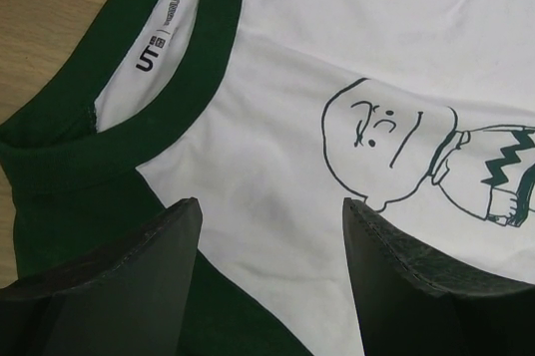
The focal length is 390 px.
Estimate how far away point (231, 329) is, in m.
0.239
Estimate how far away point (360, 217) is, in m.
0.119
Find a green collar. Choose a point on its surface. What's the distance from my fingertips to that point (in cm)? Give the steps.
Where the fingertips would meet: pixel (270, 206), depth ≈ 14.9 cm
Green collar: pixel (49, 154), depth ≈ 20.3 cm
Forward = object depth - fingertip depth = 20.3 - 14.9 = 5.4 cm
Right of the fingertips ≈ -11.8 cm
Down from the fingertips ≈ -2.2 cm
Distance = sqrt(forward^2 + right^2 + down^2) = sqrt(5.4^2 + (-11.8)^2 + (-2.2)^2) = 13.2 cm
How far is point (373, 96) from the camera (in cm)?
26.5
